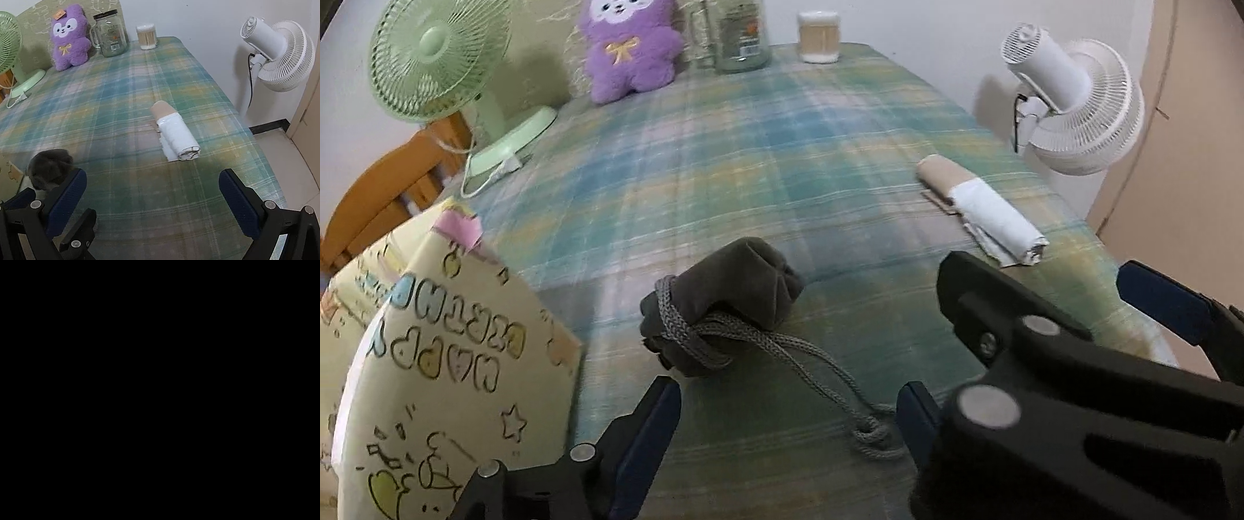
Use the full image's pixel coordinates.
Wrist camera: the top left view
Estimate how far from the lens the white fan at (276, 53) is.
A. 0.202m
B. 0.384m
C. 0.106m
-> B
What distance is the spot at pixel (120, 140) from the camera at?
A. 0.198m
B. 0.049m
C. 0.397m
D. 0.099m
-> A
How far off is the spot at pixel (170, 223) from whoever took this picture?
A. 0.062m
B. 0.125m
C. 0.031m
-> B
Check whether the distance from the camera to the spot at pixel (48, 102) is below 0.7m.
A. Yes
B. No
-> A
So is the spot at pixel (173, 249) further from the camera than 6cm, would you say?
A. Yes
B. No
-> A
